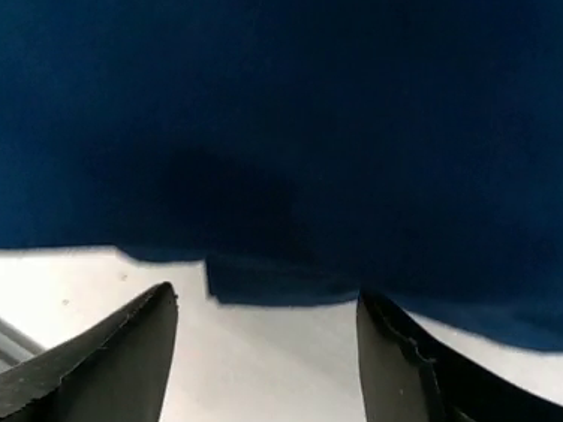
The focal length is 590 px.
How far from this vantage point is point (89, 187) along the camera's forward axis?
9.7 cm

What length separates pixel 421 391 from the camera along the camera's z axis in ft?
0.273

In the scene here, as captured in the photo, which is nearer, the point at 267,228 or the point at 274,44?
the point at 274,44

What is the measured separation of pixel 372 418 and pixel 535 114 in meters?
0.073

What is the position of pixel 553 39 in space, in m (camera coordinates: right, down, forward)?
(0.032, -0.020, 0.068)

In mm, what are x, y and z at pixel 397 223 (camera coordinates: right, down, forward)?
(18, 2, 90)

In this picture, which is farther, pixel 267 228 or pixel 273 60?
pixel 267 228

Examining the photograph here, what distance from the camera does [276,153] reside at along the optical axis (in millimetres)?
87

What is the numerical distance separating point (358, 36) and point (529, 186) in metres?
0.031

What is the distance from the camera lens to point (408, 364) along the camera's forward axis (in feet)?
0.311

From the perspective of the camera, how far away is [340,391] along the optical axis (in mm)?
207

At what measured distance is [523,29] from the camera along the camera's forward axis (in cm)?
6.8

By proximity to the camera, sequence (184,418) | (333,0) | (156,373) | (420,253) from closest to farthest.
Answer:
(333,0) → (420,253) → (156,373) → (184,418)

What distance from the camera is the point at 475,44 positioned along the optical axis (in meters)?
0.070

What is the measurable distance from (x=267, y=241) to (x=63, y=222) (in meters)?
0.035

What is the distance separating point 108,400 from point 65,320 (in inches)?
6.53

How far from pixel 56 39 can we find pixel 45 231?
0.035 meters

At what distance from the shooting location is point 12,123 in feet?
0.299

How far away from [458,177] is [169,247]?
5.2 centimetres

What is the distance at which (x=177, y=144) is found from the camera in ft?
0.294

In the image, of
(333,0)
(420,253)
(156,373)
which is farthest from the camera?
(156,373)

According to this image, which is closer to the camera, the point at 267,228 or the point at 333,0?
the point at 333,0

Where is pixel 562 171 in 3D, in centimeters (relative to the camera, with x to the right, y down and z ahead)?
(3.8, -0.5, 7.8)
